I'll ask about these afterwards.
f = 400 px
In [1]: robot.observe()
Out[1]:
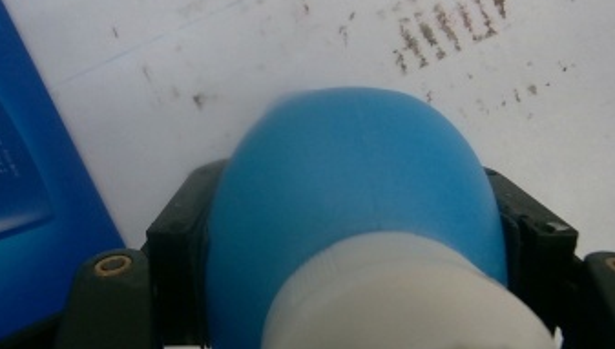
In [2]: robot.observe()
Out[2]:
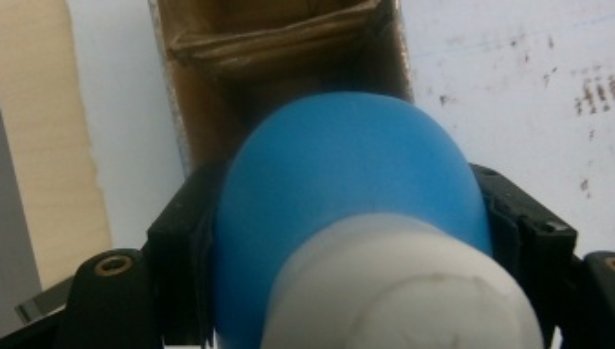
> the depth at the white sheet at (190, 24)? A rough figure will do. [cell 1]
22 cm
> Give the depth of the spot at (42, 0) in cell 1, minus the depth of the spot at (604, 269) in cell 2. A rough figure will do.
14 cm
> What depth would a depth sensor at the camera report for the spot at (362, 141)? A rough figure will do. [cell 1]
8 cm
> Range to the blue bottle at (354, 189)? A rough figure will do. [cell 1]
8 cm
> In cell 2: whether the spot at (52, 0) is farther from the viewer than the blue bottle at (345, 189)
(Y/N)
Y
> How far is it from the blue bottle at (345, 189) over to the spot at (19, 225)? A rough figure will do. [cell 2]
125 cm
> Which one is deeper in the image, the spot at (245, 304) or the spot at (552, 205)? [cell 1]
the spot at (552, 205)
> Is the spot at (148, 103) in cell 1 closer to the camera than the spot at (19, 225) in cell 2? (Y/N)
Y
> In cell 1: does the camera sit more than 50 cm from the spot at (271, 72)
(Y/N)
N
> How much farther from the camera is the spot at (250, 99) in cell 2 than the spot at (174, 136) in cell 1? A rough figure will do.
10 cm
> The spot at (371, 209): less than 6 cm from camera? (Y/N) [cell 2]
N
